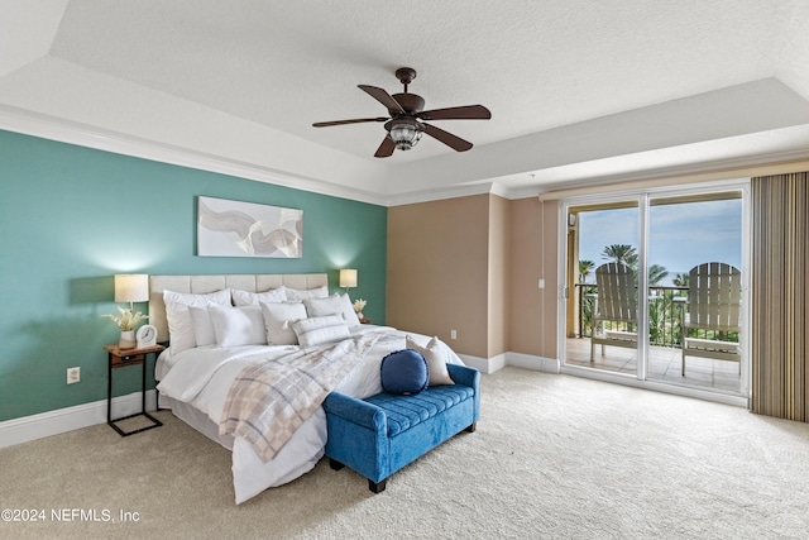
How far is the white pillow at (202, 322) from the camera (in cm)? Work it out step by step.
Opposite edges: (199, 306), (206, 345)
Physical size ≈ 36.4 cm
Size in pixels = √((206 - 199)² + (345 - 306)²) = 40 px
Focal length ≈ 380 px
Depth = focal length · physical size / size in pixels = 380 · 36.4 / 40 = 345.8 cm
